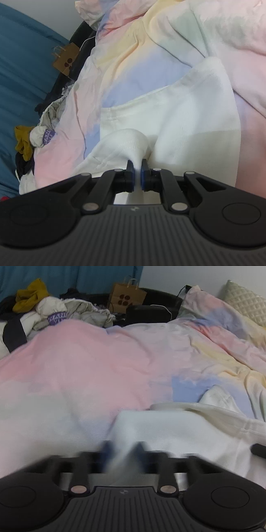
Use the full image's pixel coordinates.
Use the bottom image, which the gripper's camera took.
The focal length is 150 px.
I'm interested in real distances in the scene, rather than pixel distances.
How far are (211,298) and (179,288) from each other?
0.731m

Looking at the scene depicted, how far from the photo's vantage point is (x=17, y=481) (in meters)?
0.051

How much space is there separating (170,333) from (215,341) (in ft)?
0.967

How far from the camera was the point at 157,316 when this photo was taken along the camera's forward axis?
2.868 feet

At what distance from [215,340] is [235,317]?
264 mm

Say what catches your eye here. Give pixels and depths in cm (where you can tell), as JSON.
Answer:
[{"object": "brown paper bag", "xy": [126, 299], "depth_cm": 117.9}, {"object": "white garment", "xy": [184, 429]}, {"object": "quilted pillow", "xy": [255, 311]}, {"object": "pastel bedspread", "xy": [81, 372], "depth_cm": 22.1}]

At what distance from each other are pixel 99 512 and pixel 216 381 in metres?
0.369

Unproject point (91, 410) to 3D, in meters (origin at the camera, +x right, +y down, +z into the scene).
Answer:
(-0.053, 0.014, 0.189)

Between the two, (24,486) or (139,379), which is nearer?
(24,486)

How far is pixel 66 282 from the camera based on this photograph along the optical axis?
926mm

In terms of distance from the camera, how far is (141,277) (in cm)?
137.6

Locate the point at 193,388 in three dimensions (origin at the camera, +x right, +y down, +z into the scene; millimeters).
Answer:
(121, -22, 293)

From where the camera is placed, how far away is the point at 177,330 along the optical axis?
51.8cm

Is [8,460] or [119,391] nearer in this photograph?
[8,460]

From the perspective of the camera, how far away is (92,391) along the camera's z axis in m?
0.207

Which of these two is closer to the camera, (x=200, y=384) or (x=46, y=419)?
(x=46, y=419)

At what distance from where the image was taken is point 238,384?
0.365 meters

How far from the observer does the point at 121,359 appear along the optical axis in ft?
0.900
